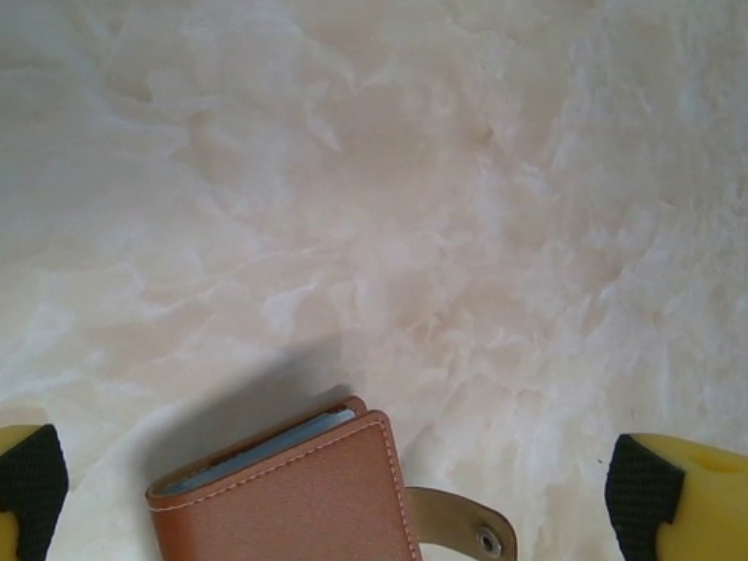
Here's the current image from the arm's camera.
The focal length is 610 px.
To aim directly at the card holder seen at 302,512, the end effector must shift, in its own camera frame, down.
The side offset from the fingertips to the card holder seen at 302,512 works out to 0.01 meters left.
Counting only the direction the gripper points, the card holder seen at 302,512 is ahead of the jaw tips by 0.05 meters.
